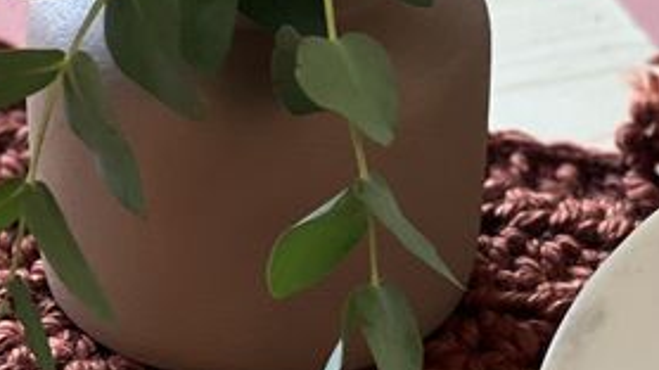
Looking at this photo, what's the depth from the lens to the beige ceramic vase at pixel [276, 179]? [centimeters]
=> It's roughly 99.0 cm from the lens.
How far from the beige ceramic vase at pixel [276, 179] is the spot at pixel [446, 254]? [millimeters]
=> About 65 mm.
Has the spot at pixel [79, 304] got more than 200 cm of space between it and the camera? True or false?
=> false
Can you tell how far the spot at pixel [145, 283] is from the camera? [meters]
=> Somewhere near 1.010 m.
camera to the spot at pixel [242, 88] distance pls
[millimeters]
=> 979 mm or so.
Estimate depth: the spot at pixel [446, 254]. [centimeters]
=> The depth is 103.7 cm.
